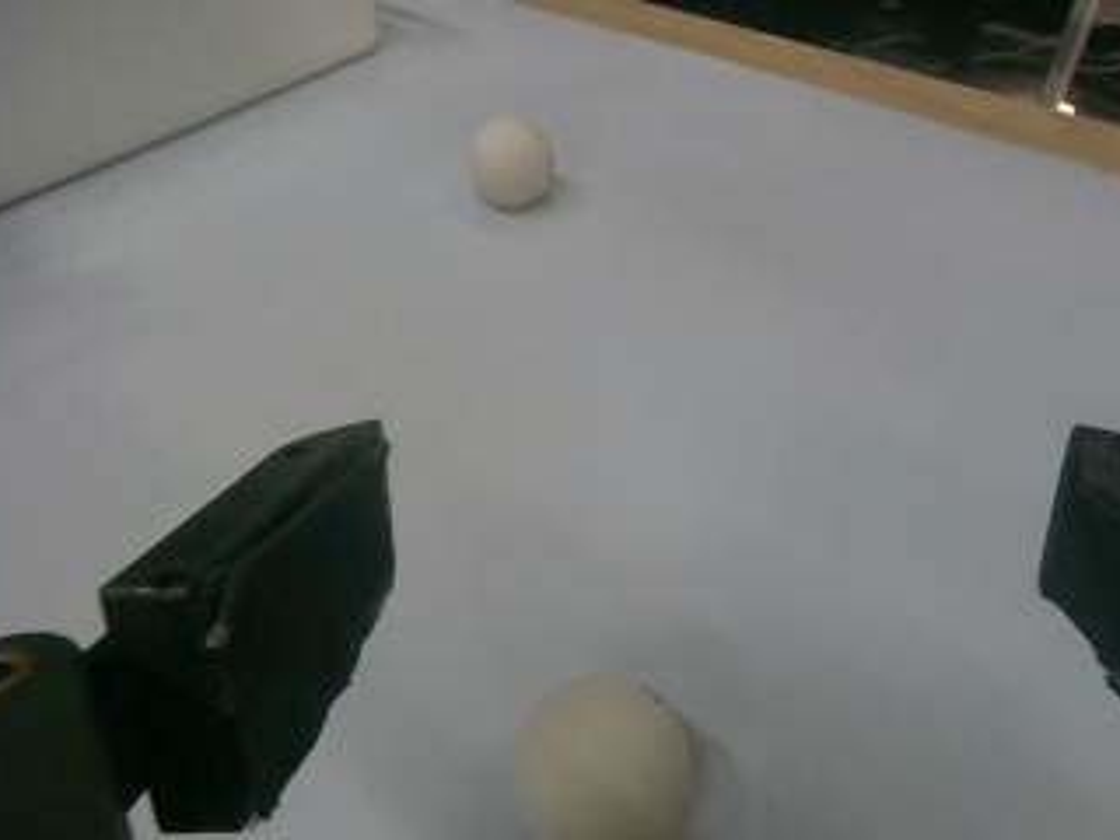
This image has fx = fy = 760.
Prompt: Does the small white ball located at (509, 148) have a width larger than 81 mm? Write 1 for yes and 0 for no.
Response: 0

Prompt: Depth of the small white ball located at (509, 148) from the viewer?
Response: Close to 343 mm.

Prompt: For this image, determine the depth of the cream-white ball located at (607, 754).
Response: Somewhere near 163 mm.

